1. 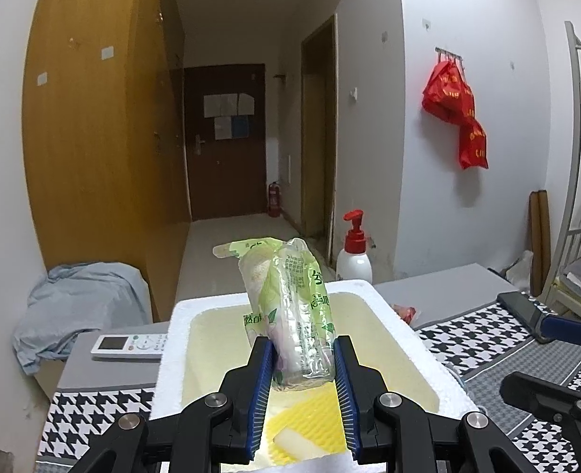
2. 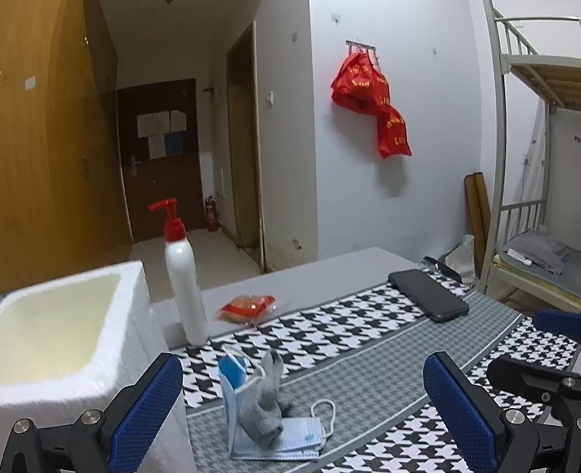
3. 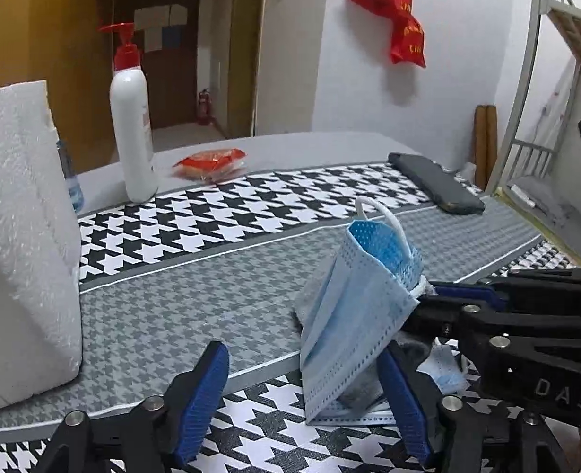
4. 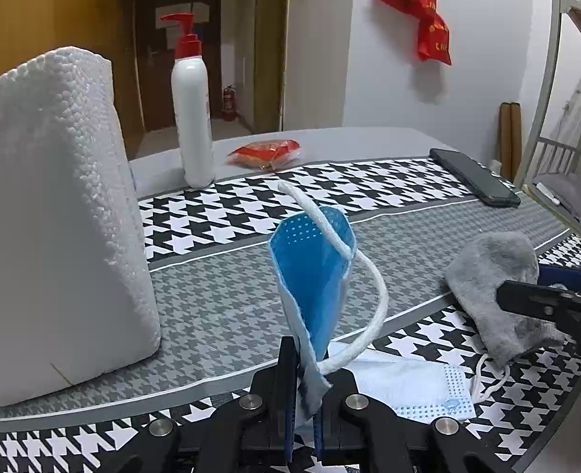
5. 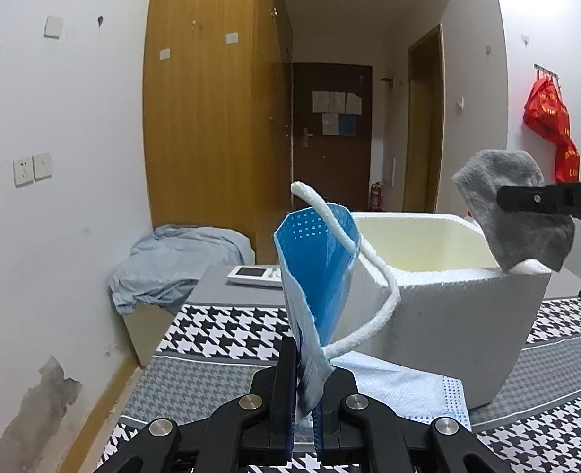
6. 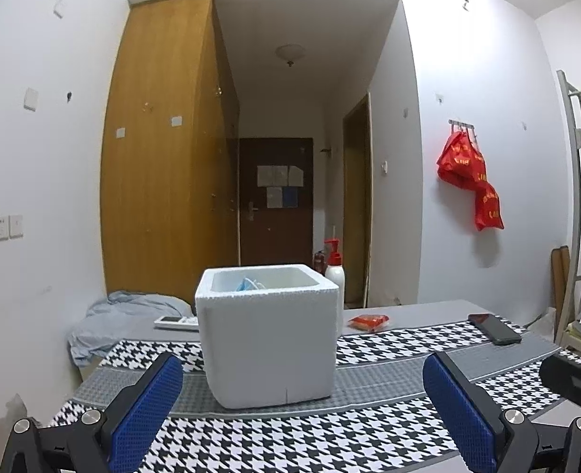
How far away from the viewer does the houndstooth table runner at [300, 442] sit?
about 27.3 centimetres
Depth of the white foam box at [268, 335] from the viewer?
about 33.4 centimetres
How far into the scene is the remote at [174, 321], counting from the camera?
about 61.3 centimetres
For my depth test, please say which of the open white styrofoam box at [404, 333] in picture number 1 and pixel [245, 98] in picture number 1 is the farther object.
pixel [245, 98] in picture number 1
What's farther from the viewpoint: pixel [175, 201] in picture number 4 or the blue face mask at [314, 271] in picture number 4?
pixel [175, 201] in picture number 4
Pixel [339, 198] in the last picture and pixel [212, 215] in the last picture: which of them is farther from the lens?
pixel [339, 198] in the last picture
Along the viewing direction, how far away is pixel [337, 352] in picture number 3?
about 11.9 centimetres
